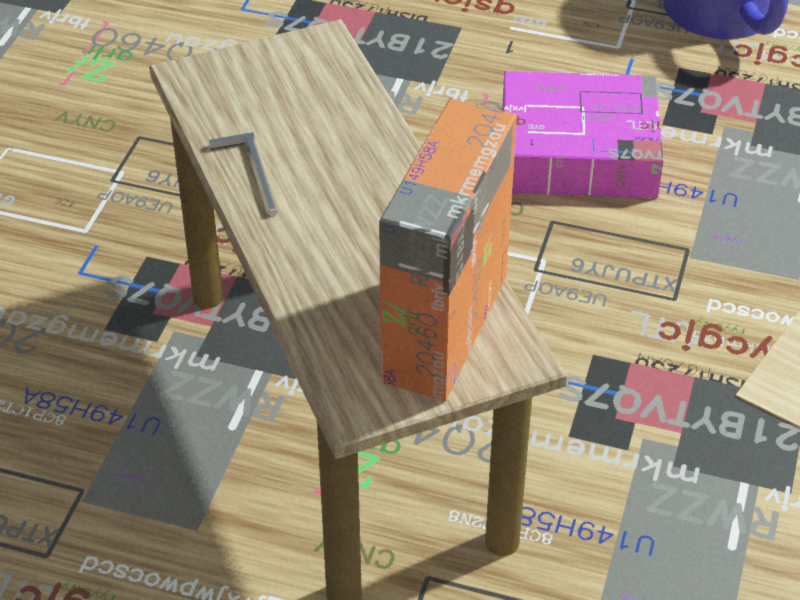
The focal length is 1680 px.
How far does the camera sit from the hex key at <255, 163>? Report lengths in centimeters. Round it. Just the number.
69
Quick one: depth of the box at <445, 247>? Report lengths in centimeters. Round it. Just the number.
55
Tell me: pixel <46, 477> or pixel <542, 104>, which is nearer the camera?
pixel <46, 477>
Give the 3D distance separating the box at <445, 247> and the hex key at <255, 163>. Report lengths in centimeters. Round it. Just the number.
16
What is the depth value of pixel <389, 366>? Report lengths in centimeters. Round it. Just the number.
61
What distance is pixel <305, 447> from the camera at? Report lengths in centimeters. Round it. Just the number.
76
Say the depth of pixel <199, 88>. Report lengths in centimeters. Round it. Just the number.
73
